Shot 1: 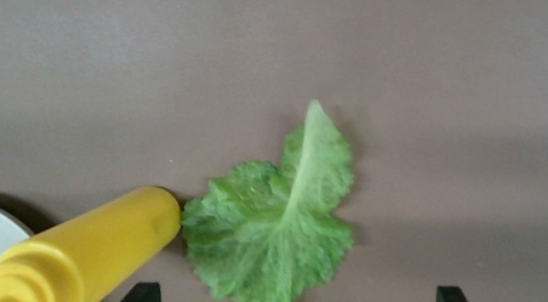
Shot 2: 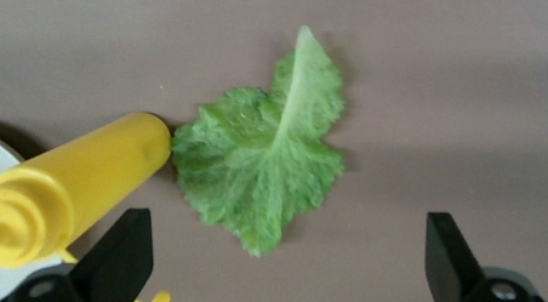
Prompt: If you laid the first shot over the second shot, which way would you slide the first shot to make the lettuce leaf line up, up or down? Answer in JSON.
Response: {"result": "up"}

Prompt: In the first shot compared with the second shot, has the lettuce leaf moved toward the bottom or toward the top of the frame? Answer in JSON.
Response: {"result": "toward the bottom"}

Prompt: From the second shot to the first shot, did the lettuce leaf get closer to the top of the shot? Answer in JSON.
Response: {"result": "no"}

